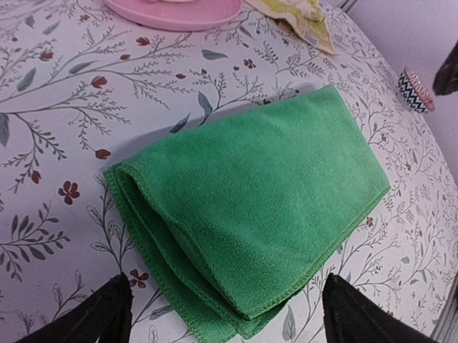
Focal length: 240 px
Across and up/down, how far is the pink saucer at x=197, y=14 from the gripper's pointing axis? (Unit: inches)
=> 1.5in left / 5.9in up.
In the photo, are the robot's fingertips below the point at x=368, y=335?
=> No.
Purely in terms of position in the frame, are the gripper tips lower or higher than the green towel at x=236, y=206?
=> Lower.
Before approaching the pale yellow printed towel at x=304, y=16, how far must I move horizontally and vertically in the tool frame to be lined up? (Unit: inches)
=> 5.5in right / 7.0in up.
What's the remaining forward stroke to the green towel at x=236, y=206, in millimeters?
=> 88mm.
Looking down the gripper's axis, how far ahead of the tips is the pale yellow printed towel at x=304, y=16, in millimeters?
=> 388mm.
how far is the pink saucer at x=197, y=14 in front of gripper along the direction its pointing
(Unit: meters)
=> 0.273m.
